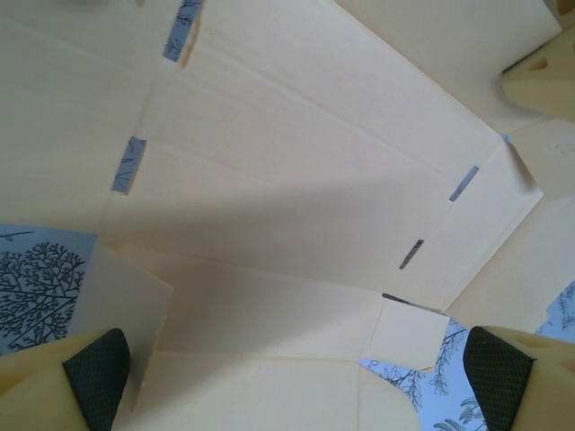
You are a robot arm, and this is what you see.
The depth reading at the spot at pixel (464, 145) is 0.157 meters.
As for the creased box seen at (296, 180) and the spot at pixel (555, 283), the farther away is the spot at pixel (555, 283).
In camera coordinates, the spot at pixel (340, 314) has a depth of 0.184 meters.
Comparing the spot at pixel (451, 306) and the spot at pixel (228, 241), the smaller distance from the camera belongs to the spot at pixel (228, 241).
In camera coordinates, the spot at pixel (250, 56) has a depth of 0.110 meters.
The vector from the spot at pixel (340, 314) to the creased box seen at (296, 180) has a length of 0.082 meters.
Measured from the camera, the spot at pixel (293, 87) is 0.124 meters away.
